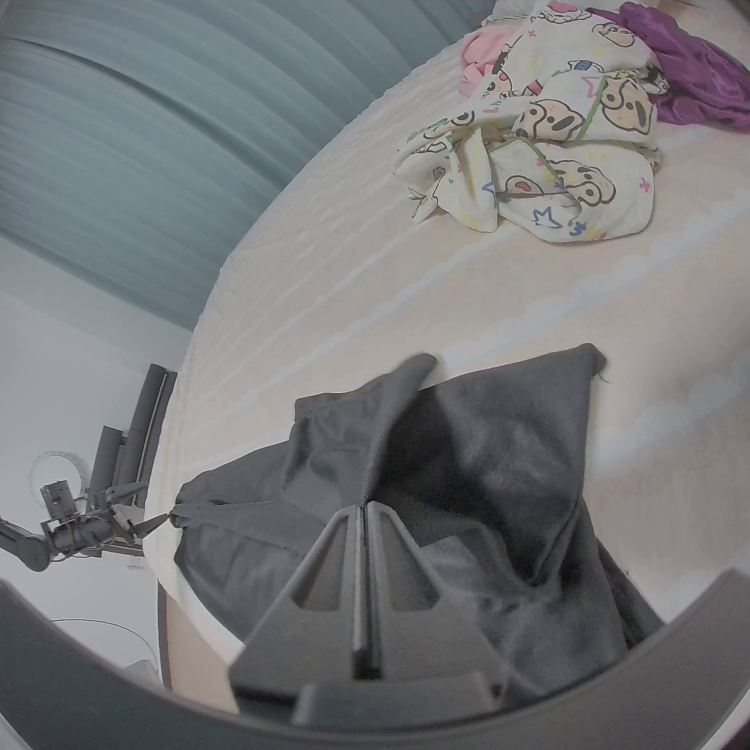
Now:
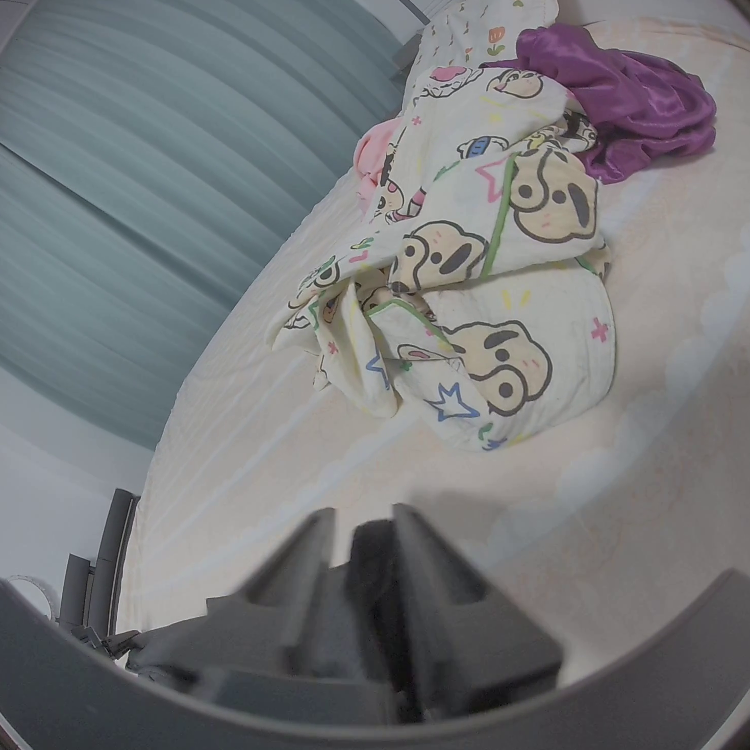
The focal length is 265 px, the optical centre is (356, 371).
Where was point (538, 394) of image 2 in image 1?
[607, 201]
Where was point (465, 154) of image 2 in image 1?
[573, 67]
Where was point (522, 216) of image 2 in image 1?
[607, 110]
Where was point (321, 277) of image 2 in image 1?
[458, 118]
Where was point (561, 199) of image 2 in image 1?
[631, 107]
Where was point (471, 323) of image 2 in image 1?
[569, 160]
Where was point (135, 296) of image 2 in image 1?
[182, 172]
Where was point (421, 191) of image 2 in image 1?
[535, 82]
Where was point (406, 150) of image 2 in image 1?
[520, 52]
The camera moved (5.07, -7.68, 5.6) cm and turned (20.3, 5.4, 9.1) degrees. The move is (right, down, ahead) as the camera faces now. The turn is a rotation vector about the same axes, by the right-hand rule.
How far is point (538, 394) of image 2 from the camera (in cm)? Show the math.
Same point in image 1: (607, 201)
Lens distortion: too large to triangulate
Depth by eye: about 7.5 cm
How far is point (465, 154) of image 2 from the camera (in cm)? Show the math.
Same point in image 1: (573, 67)
Lens distortion: too large to triangulate
Depth by eye: about 10.3 cm
